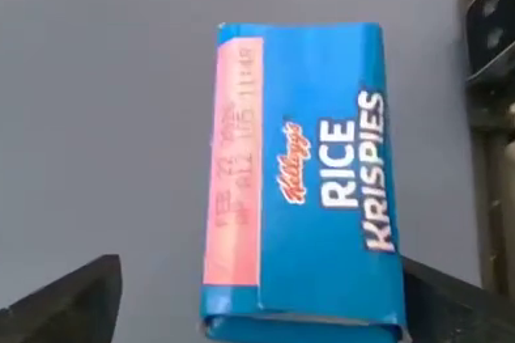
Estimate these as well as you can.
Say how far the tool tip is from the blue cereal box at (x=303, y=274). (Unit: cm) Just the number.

3.7

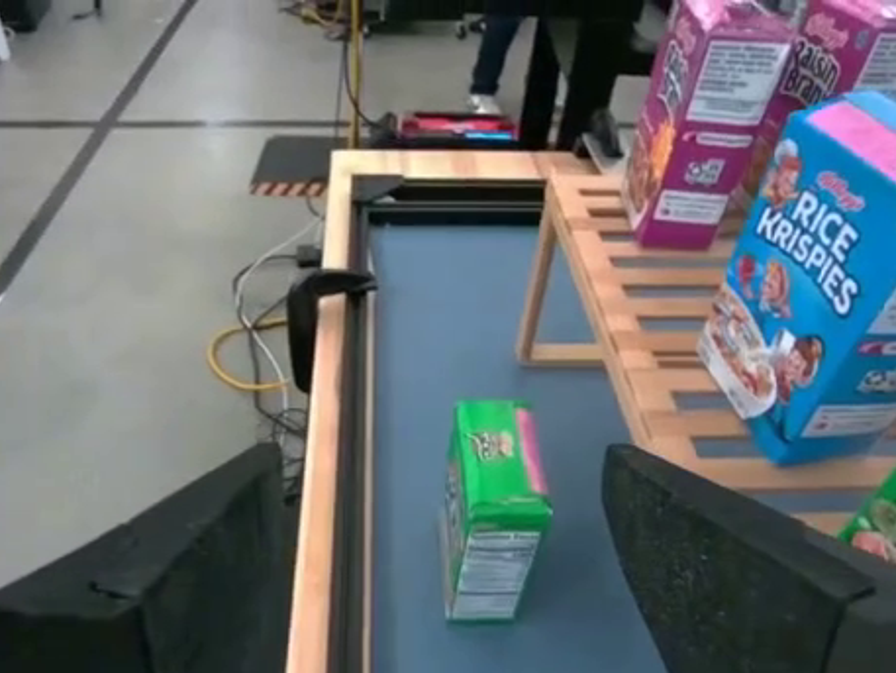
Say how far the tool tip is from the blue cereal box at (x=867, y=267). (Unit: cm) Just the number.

17.9

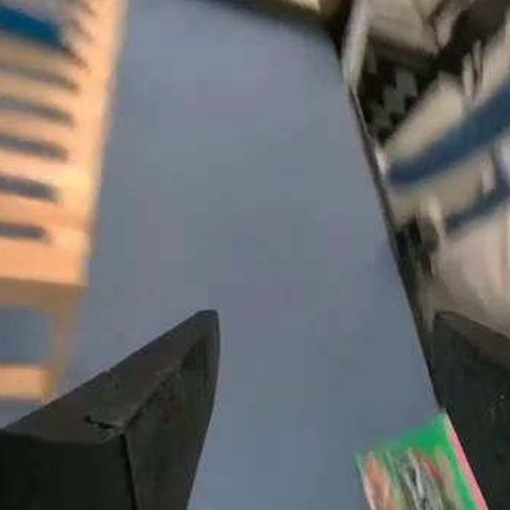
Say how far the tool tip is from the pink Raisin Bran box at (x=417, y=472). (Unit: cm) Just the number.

27.2

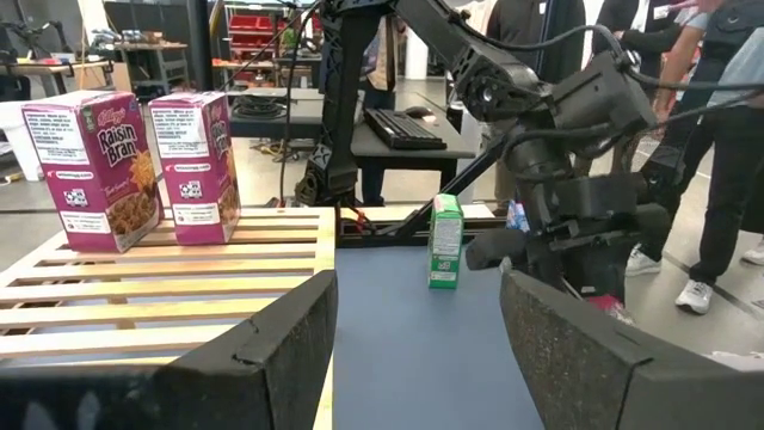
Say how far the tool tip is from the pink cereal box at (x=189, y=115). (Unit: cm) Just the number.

25.9

